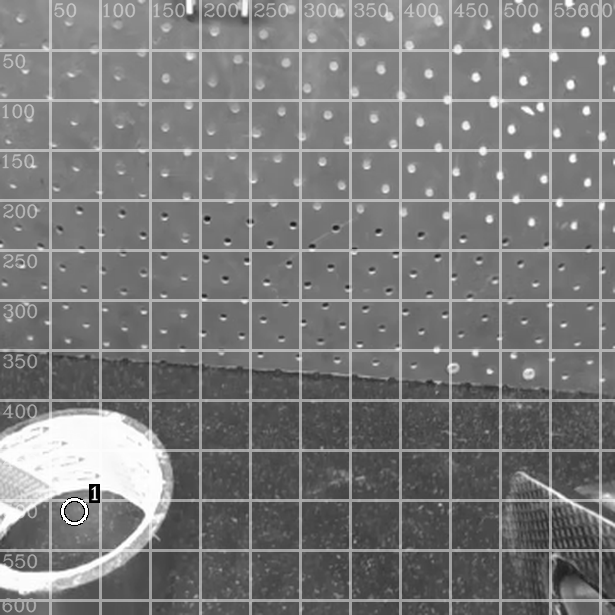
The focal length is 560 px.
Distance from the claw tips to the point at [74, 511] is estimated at 21 cm.
